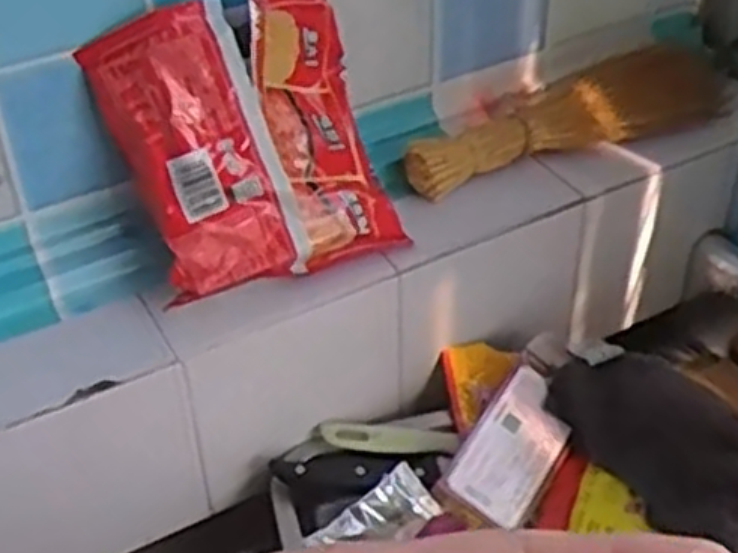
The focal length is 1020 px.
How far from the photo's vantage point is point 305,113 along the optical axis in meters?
0.629

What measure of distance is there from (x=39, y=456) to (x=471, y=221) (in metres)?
0.311

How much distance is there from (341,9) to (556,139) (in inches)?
7.39

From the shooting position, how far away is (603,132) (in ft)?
2.427

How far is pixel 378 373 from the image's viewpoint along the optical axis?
0.699m

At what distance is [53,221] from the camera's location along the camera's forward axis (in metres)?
0.634

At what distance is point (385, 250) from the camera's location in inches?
25.75

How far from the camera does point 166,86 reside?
0.578m

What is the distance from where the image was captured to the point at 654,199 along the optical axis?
0.744 metres

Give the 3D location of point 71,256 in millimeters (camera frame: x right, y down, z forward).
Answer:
(-193, -14, 653)

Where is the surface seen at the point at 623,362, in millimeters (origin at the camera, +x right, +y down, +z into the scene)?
(164, 55, 674)

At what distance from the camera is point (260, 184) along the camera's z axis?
0.602 meters

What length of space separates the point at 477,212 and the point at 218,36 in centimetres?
22.1

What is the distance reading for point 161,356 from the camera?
0.596 metres

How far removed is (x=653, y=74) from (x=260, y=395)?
0.370 meters

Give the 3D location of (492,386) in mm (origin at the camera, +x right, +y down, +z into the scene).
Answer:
(84, 75, 710)

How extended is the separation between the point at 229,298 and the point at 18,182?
0.483 ft
